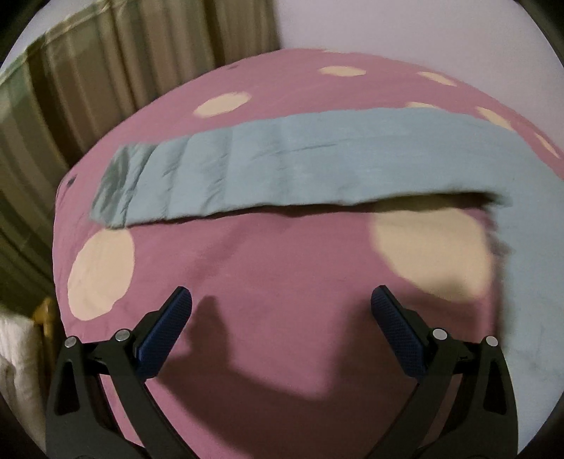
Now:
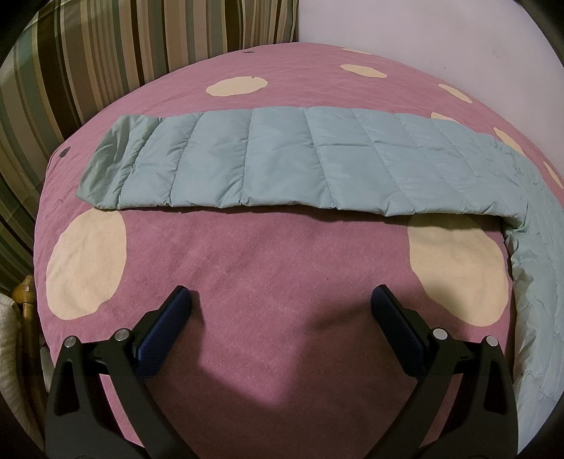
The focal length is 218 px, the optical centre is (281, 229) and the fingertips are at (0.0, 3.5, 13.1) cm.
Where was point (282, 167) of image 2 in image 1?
[255, 175]
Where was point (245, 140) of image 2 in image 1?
[226, 156]
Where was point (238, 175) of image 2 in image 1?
[219, 187]
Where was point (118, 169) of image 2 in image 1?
[122, 193]
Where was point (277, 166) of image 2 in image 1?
[251, 175]
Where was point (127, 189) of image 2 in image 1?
[132, 209]
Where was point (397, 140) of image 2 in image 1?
[364, 135]
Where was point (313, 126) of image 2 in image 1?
[285, 134]
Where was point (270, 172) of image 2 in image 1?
[244, 181]
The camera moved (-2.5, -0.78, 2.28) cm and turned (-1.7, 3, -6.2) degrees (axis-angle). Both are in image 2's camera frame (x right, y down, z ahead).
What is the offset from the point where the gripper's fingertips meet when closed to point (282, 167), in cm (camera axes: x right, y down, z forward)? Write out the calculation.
In image 1: (255, 175)
Lens distortion: small
Without the rotation = (255, 175) rotated by (1.7, -3, 6.2) degrees = (250, 165)
Parallax in x = 250 - 282 = -32 px
Pixels from centre = 250 - 281 = -31 px
Depth = (focal length · move right - pixels from centre · move ahead) / parallax = (218 · (-2.5) - (-31) · 2.28) / (-32) = (-545 - (-70.68)) / (-32) = -474.32 / (-32) = 14.8 cm
Right of the camera = (x - centre x) · depth / focal length = (282 - 281) · 14.8 / 218 = 0.1 cm
Down from the camera = (y - centre y) · depth / focal length = (167 - 229) · 14.8 / 218 = -4.2 cm
Offset = (right, down, depth) - fingertips = (0.1, -4.2, 14.8) - (0.0, 3.5, 13.1) = (0.1, -7.7, 1.7) cm
Would the fingertips close on that exact spot? no
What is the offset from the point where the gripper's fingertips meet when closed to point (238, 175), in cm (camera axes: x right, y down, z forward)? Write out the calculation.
In image 1: (219, 187)
Lens distortion: small
Without the rotation = (219, 187) rotated by (1.7, -3, 6.2) degrees = (211, 172)
Parallax in x = 211 - 238 = -27 px
Pixels from centre = 211 - 281 = -70 px
Depth = (focal length · move right - pixels from centre · move ahead) / parallax = (218 · (-2.5) - (-70) · 2.28) / (-27) = (-545 - (-159.6)) / (-27) = -385.4 / (-27) = 14.3 cm
Right of the camera = (x - centre x) · depth / focal length = (238 - 281) · 14.3 / 218 = -2.8 cm
Down from the camera = (y - centre y) · depth / focal length = (175 - 229) · 14.3 / 218 = -3.5 cm
Offset = (right, down, depth) - fingertips = (-2.8, -3.5, 14.3) - (0.0, 3.5, 13.1) = (-2.8, -7.0, 1.2) cm
Would the fingertips close on that exact spot? no
